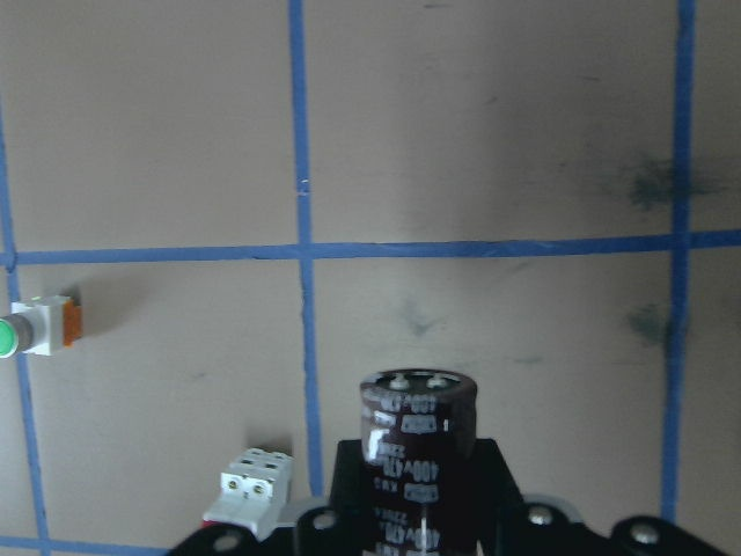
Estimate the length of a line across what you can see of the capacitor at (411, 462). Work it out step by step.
Real span ≈ 2.7 cm
Edge pixels: (365, 462), (470, 462)
Span in pixels = 470 − 365 = 105 px
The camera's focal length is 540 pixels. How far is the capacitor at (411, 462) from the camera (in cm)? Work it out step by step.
Depth = focal length × real span ÷ span in pixels = 540 × 2.7 ÷ 105 = 13.9 cm
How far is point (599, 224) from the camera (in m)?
0.34
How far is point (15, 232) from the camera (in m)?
0.41
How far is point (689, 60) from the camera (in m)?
0.32
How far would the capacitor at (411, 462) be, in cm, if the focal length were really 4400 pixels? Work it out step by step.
Depth = focal length × real span ÷ span in pixels = 4400 × 2.7 ÷ 105 = 113.1 cm
